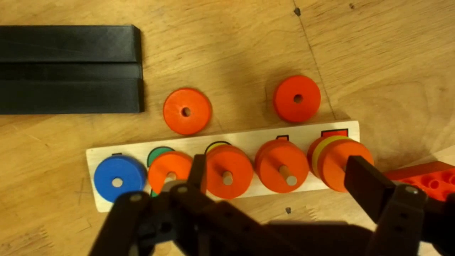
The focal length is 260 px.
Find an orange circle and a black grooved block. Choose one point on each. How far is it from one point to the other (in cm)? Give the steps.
Orange circle: at (275, 156), depth ≈ 19.0 cm
Black grooved block: at (71, 46), depth ≈ 18.7 cm
Difference across the image ≈ 16.7 cm
Depth difference = 19.0 - 18.7 = 0.3 cm
Distance = √(difference across the image² + depth difference²) = √(16.7² + 0.3²) = 16.7 cm
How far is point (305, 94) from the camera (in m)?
0.199
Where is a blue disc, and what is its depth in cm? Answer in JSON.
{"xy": [117, 170], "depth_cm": 19.5}
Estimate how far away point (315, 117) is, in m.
0.214
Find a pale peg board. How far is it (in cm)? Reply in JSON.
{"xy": [245, 139], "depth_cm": 20.5}
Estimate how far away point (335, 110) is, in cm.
21.4
